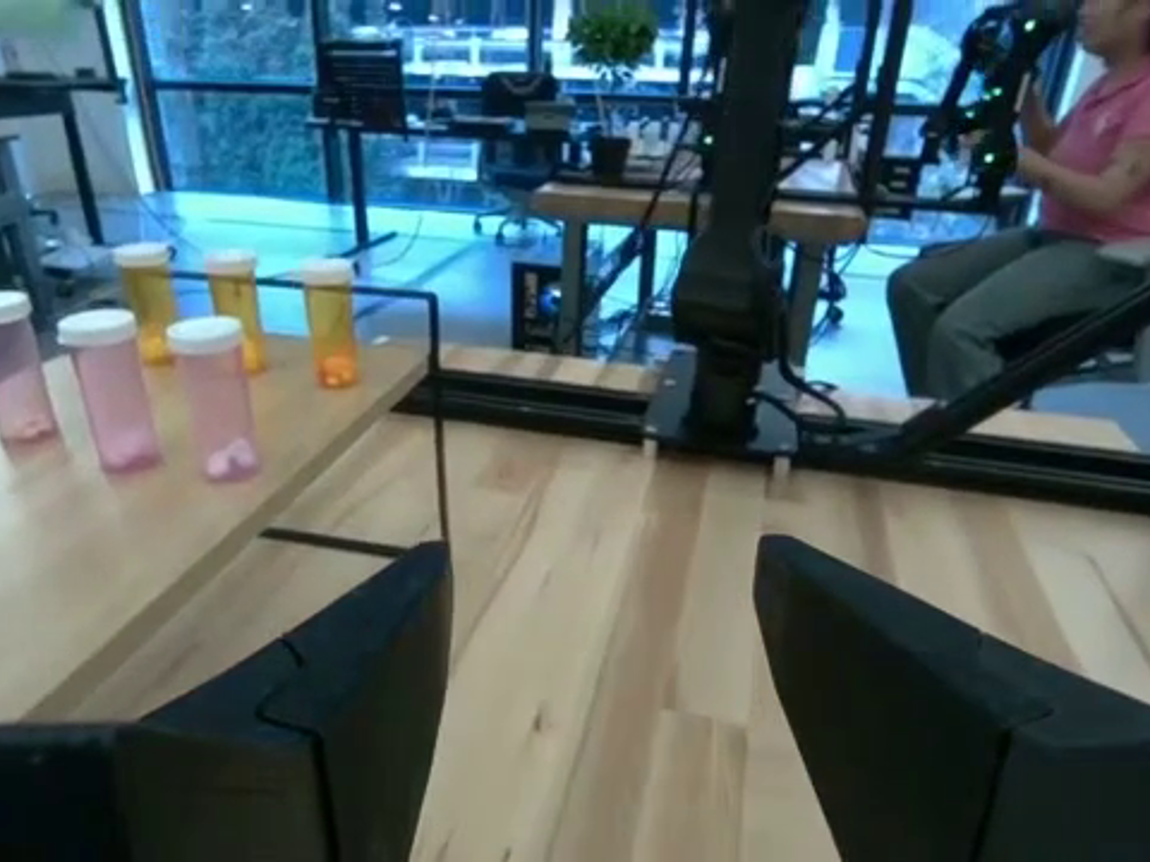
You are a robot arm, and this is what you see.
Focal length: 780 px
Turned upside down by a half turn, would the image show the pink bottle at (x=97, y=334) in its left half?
no
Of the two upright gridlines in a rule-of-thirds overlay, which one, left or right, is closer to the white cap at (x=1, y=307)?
left
